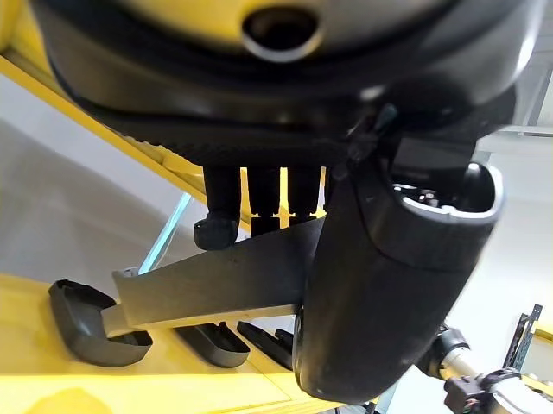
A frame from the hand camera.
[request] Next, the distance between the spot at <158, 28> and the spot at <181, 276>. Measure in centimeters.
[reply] 11.0 cm
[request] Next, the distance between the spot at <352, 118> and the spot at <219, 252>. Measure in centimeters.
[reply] 8.6 cm
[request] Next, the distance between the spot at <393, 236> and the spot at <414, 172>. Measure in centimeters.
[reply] 1.6 cm
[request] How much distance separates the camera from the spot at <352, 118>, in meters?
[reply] 0.062 m
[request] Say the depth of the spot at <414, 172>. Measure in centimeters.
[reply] 5.9 cm
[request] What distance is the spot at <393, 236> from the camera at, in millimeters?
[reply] 55 mm
